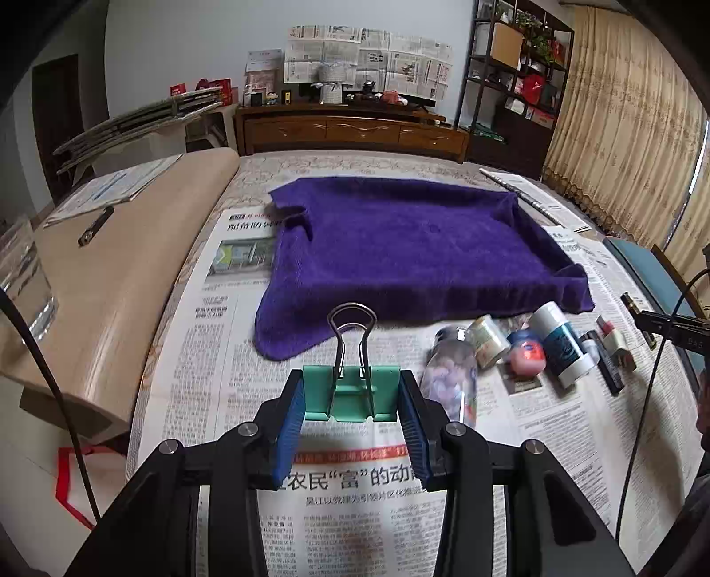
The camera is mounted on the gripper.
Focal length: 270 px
the pink pot at (526, 357) to the surface at (350, 253) dist: 19.0 centimetres
greater camera distance (the pink pot at (526, 357), the green binder clip at (352, 393)): the pink pot
the purple towel at (417, 249) depth estimate: 28.5 centimetres
the surface at (423, 345) camera depth: 20.6 centimetres
depth reading for the pill bottle at (451, 377): 15.6 centimetres
depth reading for the small white jar at (488, 340): 18.3 centimetres
